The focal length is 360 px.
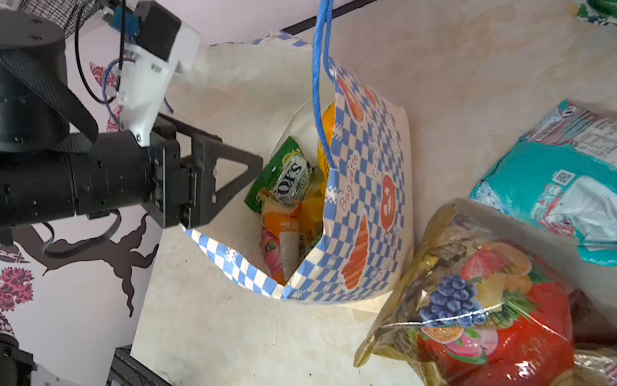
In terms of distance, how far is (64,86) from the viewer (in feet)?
0.645

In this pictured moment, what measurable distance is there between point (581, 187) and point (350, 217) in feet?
0.744

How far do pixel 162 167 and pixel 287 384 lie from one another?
400mm

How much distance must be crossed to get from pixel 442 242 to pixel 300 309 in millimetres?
234

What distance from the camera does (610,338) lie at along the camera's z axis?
13.84 inches

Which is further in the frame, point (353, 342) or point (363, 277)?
point (353, 342)

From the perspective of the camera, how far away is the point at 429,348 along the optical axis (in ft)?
1.335

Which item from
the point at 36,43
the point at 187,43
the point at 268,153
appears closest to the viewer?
the point at 36,43

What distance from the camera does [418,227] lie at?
1.644 feet

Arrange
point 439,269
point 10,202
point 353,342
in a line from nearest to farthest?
point 10,202
point 439,269
point 353,342

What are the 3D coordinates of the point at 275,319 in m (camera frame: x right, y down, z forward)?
(-0.057, 0.191, 0.574)

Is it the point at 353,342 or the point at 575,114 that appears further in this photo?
the point at 353,342

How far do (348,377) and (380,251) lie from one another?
0.208m

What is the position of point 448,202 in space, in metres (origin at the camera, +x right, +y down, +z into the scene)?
(0.168, 0.012, 0.492)

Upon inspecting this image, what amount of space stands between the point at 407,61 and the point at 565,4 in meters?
0.180

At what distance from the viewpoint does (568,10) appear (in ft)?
1.623

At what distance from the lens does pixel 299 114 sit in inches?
24.07

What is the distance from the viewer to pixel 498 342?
0.359 metres

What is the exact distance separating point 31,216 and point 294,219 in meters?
0.332

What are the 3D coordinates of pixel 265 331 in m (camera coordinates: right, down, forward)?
(-0.074, 0.212, 0.577)

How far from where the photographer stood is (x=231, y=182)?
309mm

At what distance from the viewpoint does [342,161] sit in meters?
0.298

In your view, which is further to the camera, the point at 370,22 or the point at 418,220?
the point at 370,22
